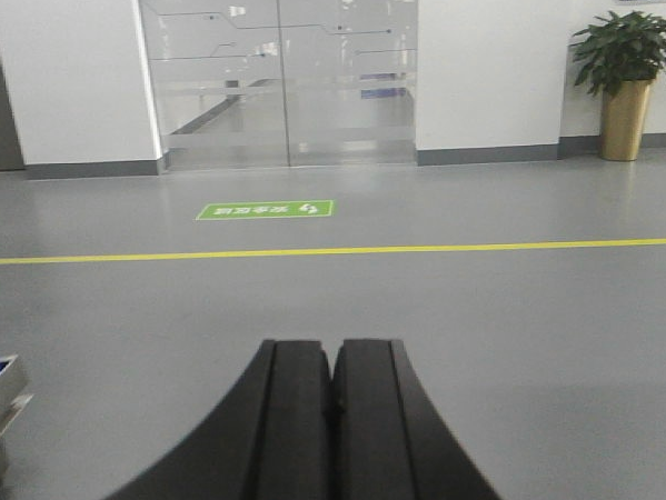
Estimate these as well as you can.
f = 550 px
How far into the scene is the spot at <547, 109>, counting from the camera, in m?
3.56
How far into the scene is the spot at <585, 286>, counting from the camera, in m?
2.05
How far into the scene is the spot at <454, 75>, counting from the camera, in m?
3.49
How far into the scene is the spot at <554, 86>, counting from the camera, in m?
3.50
